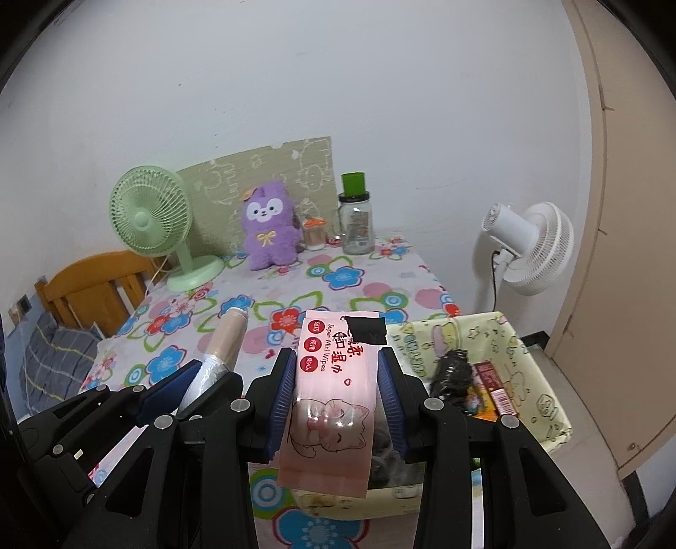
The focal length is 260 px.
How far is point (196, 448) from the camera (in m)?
0.061
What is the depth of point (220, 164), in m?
0.591
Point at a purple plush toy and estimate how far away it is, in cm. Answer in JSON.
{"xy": [271, 241], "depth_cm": 57.8}
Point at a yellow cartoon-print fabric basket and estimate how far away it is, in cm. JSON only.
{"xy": [486, 336], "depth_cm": 23.8}
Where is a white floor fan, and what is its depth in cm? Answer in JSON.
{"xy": [536, 239], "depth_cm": 54.3}
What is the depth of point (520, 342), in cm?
19.0
